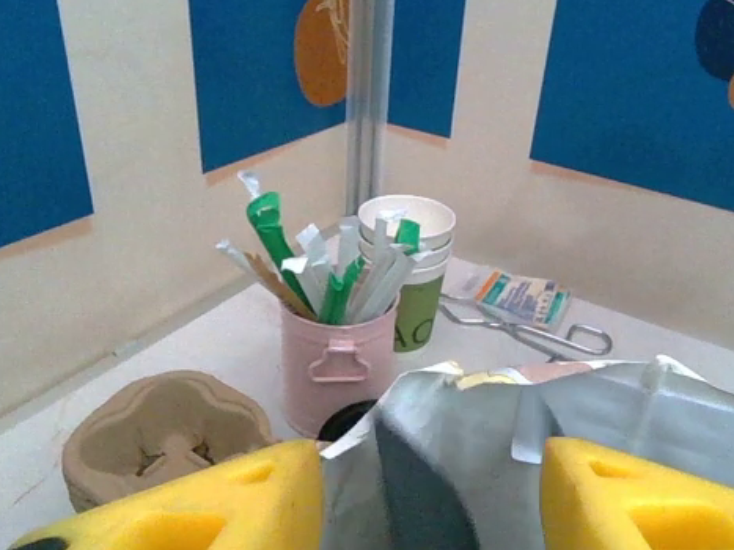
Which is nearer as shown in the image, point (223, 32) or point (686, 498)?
point (686, 498)

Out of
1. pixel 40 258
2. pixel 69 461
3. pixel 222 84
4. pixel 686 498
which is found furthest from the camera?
pixel 222 84

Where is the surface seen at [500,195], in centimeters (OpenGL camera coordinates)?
(17.5, 10.4, -79.3)

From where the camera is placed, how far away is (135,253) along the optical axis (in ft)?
2.026

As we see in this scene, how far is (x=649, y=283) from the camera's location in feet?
2.376

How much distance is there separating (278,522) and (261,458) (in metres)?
0.015

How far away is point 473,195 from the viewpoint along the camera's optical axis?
2.670 ft

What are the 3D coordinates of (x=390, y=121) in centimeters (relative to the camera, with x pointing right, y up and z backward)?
(3.3, 21.1, -84.2)

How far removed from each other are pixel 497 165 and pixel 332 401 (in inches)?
16.60

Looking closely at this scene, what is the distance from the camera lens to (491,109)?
753 millimetres

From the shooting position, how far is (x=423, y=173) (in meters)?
0.844

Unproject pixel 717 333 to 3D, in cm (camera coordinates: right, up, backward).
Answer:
(41.5, -7.1, -70.2)

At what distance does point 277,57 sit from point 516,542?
0.597 m

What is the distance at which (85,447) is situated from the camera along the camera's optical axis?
0.389 metres

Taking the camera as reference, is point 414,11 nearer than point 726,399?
No

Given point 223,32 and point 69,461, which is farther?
point 223,32

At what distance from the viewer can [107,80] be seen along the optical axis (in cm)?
53.2

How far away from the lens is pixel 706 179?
0.642 metres

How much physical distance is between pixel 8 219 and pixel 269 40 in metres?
0.319

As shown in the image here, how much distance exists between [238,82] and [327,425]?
1.243 ft

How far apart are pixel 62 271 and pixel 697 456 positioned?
52.7cm

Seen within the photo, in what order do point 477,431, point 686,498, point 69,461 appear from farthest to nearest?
point 69,461 → point 477,431 → point 686,498

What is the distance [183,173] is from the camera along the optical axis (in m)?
0.632
